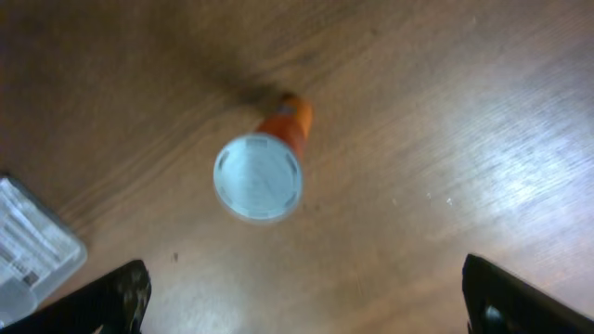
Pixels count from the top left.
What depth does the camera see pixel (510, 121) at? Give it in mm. It's roughly 222 millimeters from the lens.
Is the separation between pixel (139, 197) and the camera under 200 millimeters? no
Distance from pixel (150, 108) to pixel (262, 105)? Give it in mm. About 94 millimeters apart.
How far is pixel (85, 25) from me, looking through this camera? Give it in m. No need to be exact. Close to 0.23 meters.
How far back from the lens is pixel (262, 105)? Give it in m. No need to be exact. Depth: 0.24 meters.
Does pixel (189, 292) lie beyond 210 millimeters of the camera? yes
